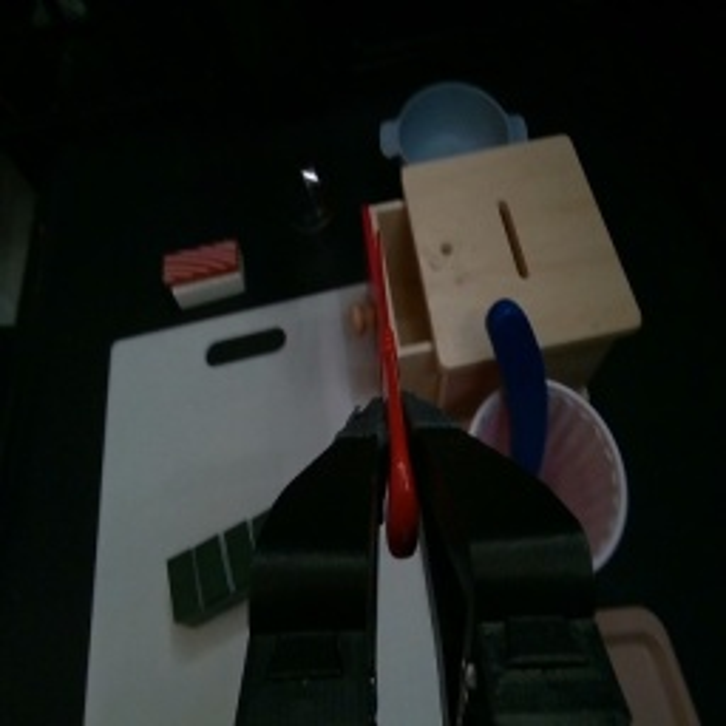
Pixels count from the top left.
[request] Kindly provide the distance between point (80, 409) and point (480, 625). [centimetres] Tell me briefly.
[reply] Measured point to point, point (80, 409) and point (480, 625) are 45.3 centimetres apart.
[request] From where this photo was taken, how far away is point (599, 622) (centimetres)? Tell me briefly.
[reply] The camera is separated from point (599, 622) by 33.7 centimetres.
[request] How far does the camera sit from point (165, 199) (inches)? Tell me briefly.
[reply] Point (165, 199) is at a depth of 19.9 inches.
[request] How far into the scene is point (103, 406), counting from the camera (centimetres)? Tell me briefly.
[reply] Point (103, 406) lies at roughly 41.9 centimetres from the camera.
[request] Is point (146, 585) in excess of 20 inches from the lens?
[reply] no
